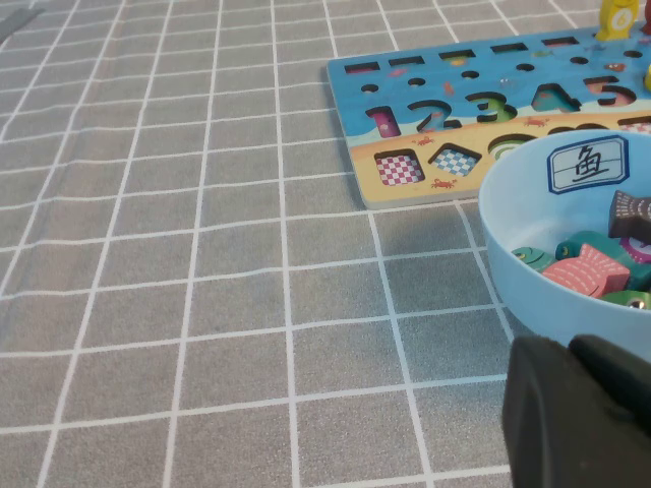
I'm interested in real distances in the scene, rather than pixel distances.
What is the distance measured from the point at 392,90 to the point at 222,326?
22.4 centimetres

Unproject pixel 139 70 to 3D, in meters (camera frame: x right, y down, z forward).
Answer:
(-0.148, -0.143, 0.494)

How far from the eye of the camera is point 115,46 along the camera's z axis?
0.533 meters

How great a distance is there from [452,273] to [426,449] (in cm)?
9.4

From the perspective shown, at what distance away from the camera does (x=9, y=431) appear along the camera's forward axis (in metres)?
0.252

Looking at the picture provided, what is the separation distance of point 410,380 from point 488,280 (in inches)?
2.73

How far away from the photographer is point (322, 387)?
25.6 cm

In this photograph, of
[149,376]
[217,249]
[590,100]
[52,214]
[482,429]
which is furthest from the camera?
[590,100]

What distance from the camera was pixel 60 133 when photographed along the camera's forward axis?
430mm

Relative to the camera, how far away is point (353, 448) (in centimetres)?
23.4

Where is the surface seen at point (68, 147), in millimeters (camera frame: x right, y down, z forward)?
(-171, -68, 414)

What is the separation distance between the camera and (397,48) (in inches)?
19.11

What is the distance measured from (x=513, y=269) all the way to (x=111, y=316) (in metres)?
0.185

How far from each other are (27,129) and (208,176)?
0.155 meters

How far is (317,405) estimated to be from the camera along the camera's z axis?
9.83 inches

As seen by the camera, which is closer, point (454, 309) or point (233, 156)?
point (454, 309)

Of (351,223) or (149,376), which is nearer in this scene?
(149,376)

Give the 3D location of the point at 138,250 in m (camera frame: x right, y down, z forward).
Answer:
(-0.100, 0.000, 0.330)

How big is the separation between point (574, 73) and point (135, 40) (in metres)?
0.358

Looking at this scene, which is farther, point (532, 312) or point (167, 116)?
point (167, 116)

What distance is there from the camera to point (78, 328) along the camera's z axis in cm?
29.2

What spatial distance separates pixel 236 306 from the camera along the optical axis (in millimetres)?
294

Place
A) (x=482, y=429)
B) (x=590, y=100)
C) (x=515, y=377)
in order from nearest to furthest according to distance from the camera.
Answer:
(x=515, y=377) < (x=482, y=429) < (x=590, y=100)
